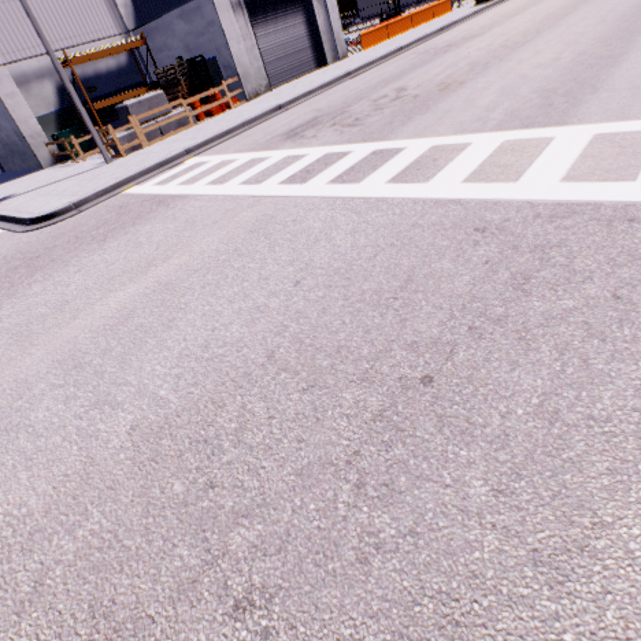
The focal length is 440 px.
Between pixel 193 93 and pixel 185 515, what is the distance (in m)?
22.9

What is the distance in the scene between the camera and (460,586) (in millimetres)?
2465

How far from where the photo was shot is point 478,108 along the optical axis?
32.1ft

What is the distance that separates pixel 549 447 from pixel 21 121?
26.9 meters

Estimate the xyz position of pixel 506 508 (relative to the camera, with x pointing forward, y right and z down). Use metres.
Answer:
(2.71, 1.10, 1.11)

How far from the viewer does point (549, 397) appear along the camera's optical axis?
3.23 meters

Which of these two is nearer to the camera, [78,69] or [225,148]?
[225,148]

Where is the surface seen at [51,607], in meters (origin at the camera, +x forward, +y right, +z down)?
(3.03, -1.79, 1.89)

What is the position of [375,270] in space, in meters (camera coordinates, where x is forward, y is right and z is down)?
(5.31, 0.67, -0.63)

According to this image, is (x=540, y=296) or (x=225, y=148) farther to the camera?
(x=225, y=148)

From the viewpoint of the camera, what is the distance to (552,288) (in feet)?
13.6

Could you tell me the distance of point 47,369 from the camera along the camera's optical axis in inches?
222

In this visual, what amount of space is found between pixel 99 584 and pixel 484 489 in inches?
103

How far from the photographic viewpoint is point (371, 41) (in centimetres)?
2759

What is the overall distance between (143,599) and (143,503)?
74 cm

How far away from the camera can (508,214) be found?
5508mm

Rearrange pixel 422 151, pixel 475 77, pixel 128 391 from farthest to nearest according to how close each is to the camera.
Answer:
pixel 475 77 > pixel 422 151 > pixel 128 391

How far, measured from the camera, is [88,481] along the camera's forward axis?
3.86m

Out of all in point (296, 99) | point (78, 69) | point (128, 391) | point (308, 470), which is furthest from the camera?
point (78, 69)

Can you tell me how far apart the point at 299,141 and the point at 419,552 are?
11.6 m

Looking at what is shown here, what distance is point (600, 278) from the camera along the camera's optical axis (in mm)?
4074

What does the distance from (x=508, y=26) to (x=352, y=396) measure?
22.8 m

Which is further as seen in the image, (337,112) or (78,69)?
(78,69)
